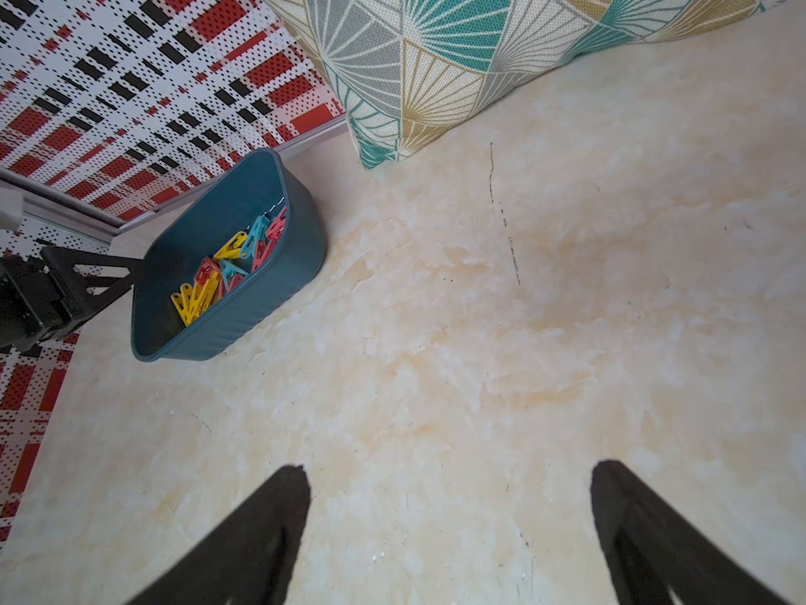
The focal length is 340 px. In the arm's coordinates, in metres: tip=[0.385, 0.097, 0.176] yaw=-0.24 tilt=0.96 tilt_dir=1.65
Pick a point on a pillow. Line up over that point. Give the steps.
Pillow: at (417, 61)
Spot straight below the gripper: (544, 476)
Gap right in the image: about -0.042 m
Gap up in the image: about 0.259 m
Image right, in the arm's axes = (cos(yaw), sin(yaw)) = (cos(-0.24), sin(-0.24)) = (0.971, -0.238)
Image up, in the arm's axes = (-sin(yaw), cos(yaw)) = (0.238, 0.971)
Move = gap right * image right + gap up * image up = -0.042 * (0.971, -0.238) + 0.259 * (0.238, 0.971) = (0.021, 0.261) m
New position = tip + move = (0.385, 0.097) + (0.021, 0.261) = (0.406, 0.358) m
Length of the move = sqrt(0.021^2 + 0.261^2) = 0.262 m
Lined up to begin with (within 0.02 m)? 0.262 >= 0.02, so no
